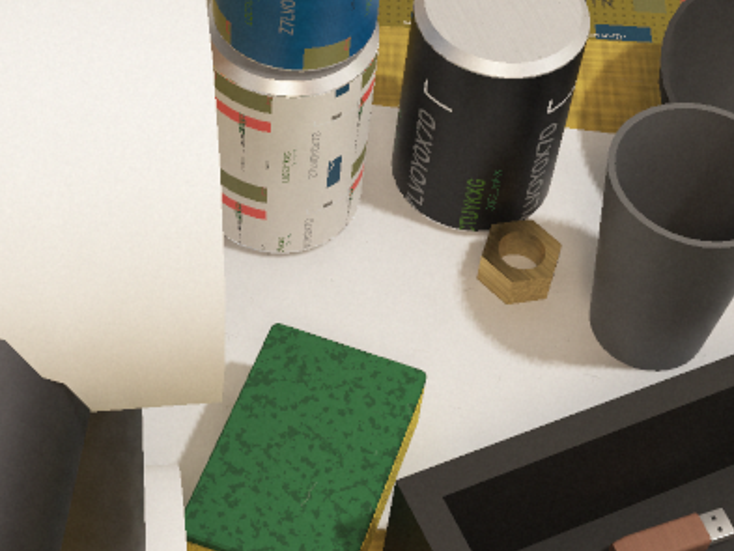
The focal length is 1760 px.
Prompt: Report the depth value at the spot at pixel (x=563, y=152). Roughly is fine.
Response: 823 mm

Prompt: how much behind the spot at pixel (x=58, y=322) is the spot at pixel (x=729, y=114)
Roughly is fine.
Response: 458 mm

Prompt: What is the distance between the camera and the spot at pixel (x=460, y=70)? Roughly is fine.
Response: 707 mm

